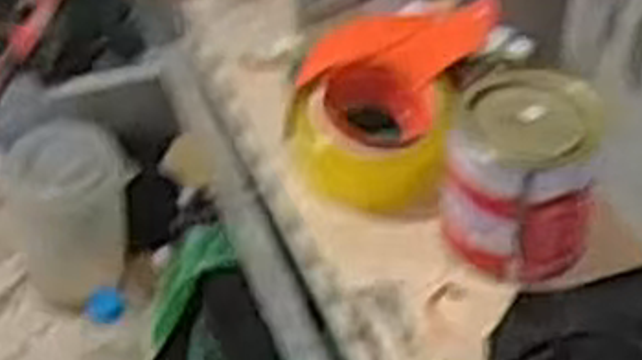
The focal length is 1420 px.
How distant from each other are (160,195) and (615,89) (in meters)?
0.662

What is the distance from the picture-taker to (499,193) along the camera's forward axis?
35.88 inches

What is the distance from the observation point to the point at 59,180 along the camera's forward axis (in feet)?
5.402

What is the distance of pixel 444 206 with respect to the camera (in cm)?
97.1

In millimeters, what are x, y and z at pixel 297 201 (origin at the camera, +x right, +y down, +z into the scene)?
(-18, 16, 1045)

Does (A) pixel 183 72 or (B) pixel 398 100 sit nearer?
(B) pixel 398 100

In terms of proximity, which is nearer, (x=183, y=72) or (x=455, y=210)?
(x=455, y=210)

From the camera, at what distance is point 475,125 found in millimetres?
911

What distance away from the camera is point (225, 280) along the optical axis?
1471mm

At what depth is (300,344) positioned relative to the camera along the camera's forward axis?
0.989 meters

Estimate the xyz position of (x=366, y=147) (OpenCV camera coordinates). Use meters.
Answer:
(0.032, -0.023, 1.004)

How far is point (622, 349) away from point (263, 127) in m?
0.397

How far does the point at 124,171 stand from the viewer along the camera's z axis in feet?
5.278

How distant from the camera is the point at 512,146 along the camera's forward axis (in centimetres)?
90.6

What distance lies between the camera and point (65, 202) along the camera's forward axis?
165.5 centimetres

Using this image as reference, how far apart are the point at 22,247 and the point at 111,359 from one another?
23.7 cm

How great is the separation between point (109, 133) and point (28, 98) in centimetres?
10.0

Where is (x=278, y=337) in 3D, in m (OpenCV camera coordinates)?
(-0.030, 0.112, 1.005)

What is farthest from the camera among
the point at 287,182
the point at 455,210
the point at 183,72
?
the point at 183,72

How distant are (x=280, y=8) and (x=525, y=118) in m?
0.280

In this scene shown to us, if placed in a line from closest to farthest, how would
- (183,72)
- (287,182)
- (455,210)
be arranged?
(455,210), (287,182), (183,72)

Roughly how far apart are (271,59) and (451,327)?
0.318 m
